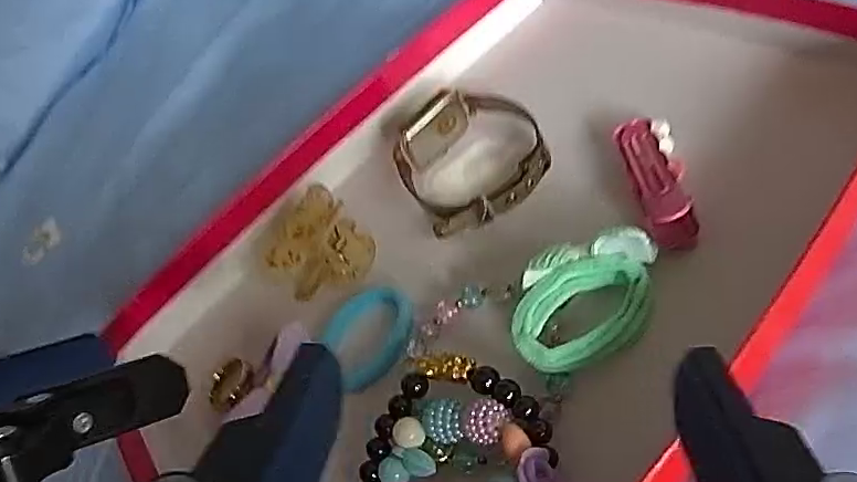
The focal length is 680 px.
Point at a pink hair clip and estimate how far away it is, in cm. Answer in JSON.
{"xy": [643, 143], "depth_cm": 23.6}
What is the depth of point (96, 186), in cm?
44.2
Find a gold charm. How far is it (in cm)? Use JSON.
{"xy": [311, 242], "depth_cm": 24.6}
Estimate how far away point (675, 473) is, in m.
0.145
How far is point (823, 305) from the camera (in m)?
0.175
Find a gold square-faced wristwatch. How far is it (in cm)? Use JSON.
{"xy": [429, 137], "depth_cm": 28.0}
